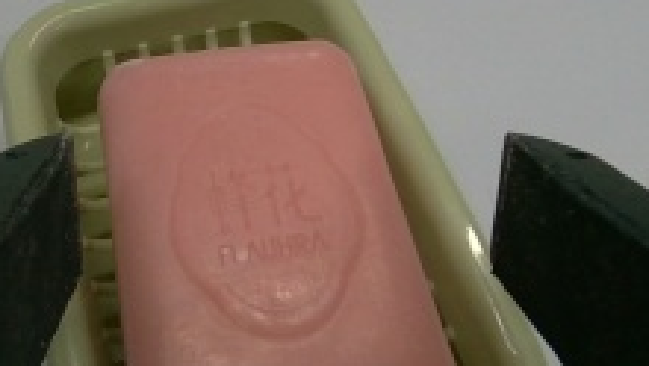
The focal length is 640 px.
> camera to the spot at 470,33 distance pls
It's about 19.5 cm away.
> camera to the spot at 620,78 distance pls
It's about 19.7 cm away.
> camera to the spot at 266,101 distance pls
It's about 11.9 cm away.
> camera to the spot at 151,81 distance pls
It's about 11.7 cm away.
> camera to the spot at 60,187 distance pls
It's about 8.4 cm away.
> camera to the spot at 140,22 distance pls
It's about 14.4 cm away.
